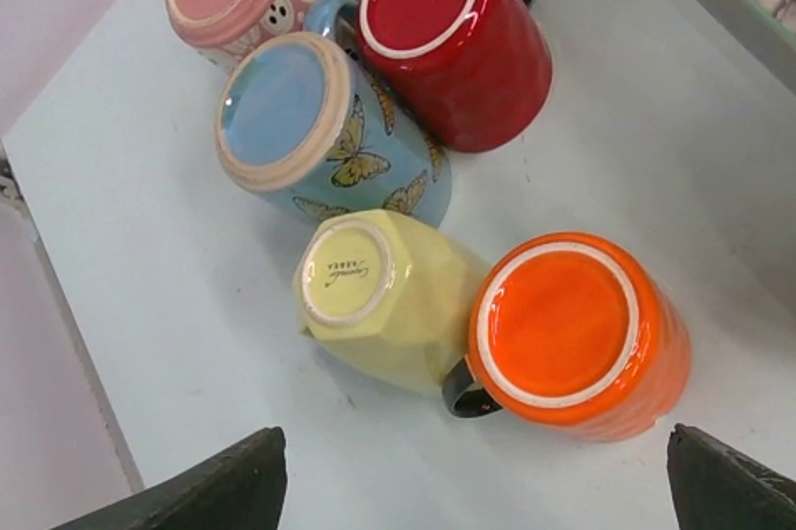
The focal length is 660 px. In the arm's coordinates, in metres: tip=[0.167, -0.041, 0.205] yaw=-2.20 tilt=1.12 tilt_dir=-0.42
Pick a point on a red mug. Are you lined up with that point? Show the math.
Red mug: pixel (447, 27)
Going straight down, the gripper lands at: (643, 468)
Error right in the image ≈ -0.064 m
Error up in the image ≈ 0.209 m
Image right, in the arm's axes = (cos(yaw), sin(yaw)) = (cos(-2.20), sin(-2.20)) = (-0.589, -0.808)
Image up, in the arm's axes = (-sin(yaw), cos(yaw)) = (0.808, -0.589)
Move = error right × image right + error up × image up = -0.064 × (-0.589, -0.808) + 0.209 × (0.808, -0.589) = (0.207, -0.071) m
New position = tip + move = (0.167, -0.041) + (0.207, -0.071) = (0.374, -0.112) m
Length of the move = √(0.207² + (-0.071)²) = 0.219 m
Lined up (within 0.02 m)? 0.219 ≥ 0.02, so no
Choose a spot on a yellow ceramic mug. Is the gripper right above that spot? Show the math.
Yellow ceramic mug: pixel (383, 286)
Going straight down, the gripper lands at: (643, 468)
Error right in the image ≈ -0.082 m
Error up in the image ≈ 0.073 m
Image right, in the arm's axes = (cos(yaw), sin(yaw)) = (cos(-2.20), sin(-2.20)) = (-0.589, -0.808)
Image up, in the arm's axes = (-sin(yaw), cos(yaw)) = (0.808, -0.589)
Move = error right × image right + error up × image up = -0.082 × (-0.589, -0.808) + 0.073 × (0.808, -0.589) = (0.107, 0.023) m
New position = tip + move = (0.167, -0.041) + (0.107, 0.023) = (0.274, -0.018) m
Length of the move = √(0.107² + 0.023²) = 0.109 m
Lined up (within 0.02 m)? 0.109 ≥ 0.02, so no
